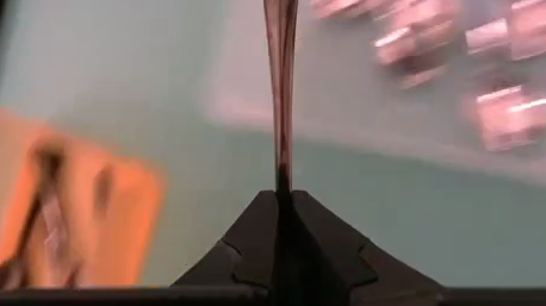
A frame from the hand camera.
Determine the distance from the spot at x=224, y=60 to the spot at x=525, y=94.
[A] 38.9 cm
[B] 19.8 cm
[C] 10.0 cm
B
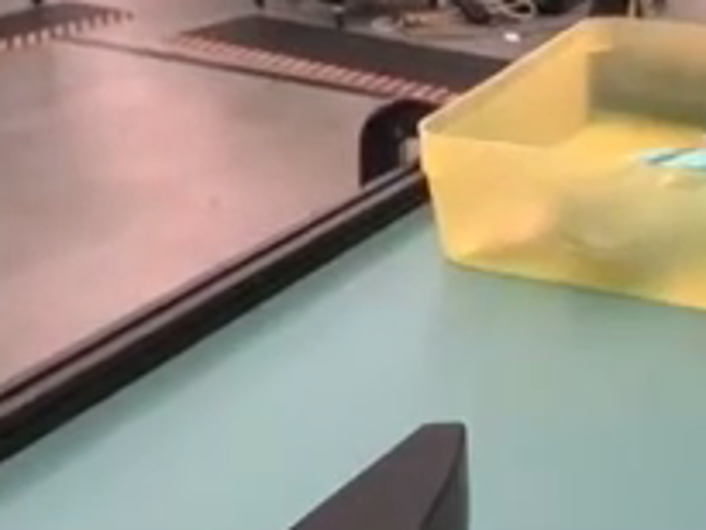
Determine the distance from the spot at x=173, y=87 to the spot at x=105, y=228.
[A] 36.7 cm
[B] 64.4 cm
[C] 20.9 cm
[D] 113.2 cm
D
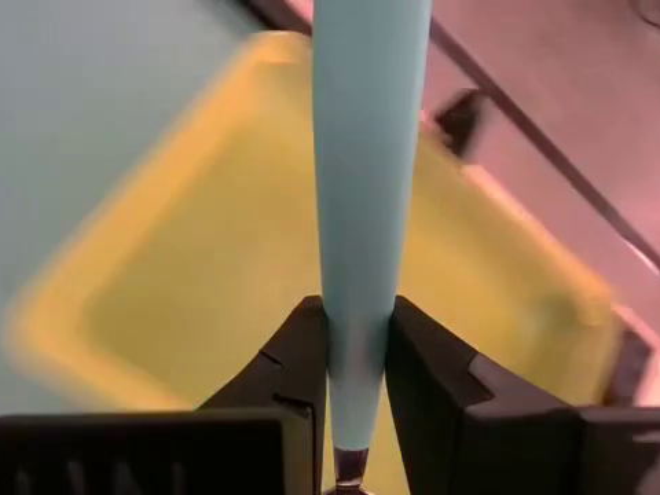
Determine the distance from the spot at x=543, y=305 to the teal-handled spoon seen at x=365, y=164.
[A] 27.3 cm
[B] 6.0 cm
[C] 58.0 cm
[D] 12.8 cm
A
